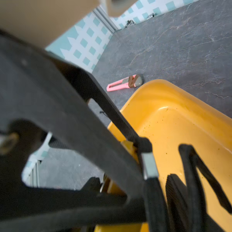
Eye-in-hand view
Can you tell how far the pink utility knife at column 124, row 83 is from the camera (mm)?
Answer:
around 375 millimeters
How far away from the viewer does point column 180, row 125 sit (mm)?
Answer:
around 212 millimeters
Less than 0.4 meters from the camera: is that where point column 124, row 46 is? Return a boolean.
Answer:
false
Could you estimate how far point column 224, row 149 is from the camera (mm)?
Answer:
around 154 millimeters
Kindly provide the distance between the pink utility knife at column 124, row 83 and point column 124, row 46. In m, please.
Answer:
around 0.223 meters
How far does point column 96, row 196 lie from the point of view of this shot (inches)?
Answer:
around 2.8 inches
